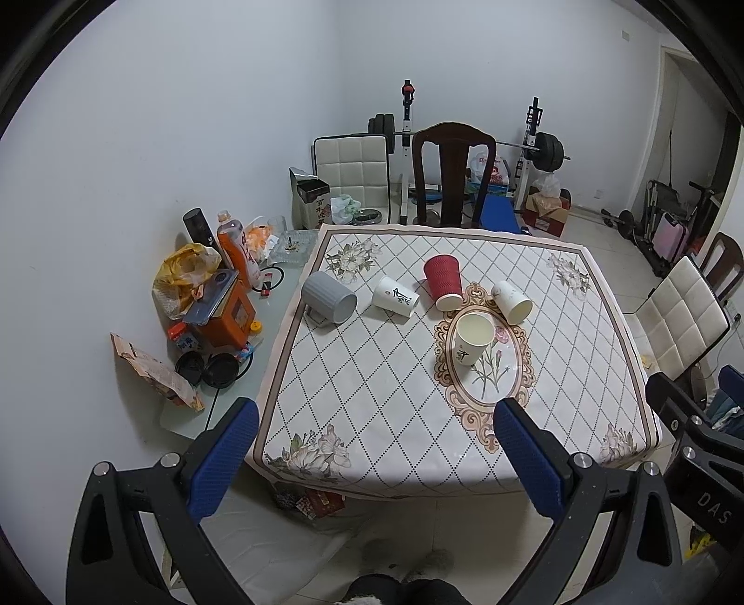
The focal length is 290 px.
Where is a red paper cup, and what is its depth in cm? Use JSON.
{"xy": [442, 270], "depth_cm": 61.8}
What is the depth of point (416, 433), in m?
0.465
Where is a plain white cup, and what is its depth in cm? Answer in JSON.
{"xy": [510, 299], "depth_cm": 57.2}
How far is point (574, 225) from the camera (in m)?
2.165
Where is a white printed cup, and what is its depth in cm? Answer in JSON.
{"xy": [394, 297], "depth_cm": 59.8}
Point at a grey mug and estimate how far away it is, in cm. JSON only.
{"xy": [331, 301], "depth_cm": 57.8}
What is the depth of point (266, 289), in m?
0.718
